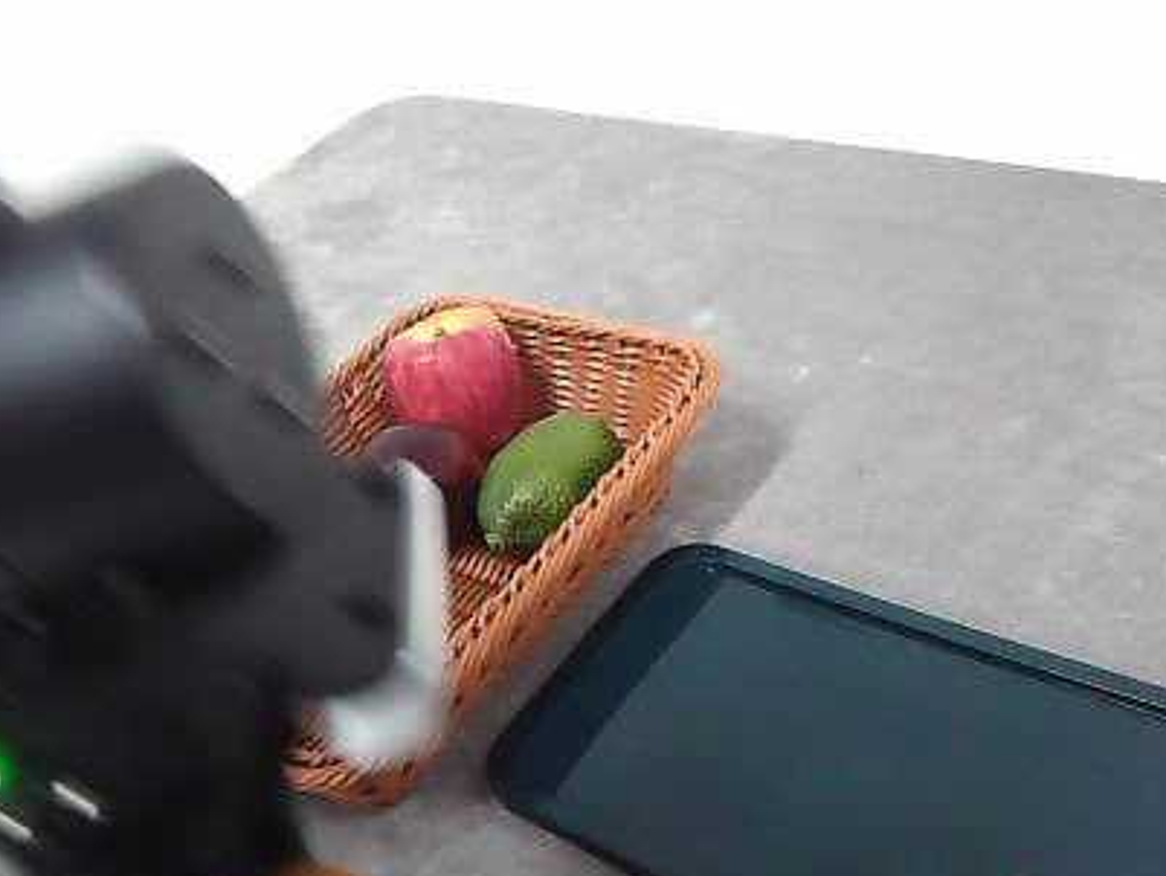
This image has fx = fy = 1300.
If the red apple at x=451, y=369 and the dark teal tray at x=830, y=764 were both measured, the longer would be the dark teal tray.
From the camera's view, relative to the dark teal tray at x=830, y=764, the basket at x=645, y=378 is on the left.
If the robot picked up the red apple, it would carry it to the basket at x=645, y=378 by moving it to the right in the frame.
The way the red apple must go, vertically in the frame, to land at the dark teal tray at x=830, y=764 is down.
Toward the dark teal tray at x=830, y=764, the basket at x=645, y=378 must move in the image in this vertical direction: down.
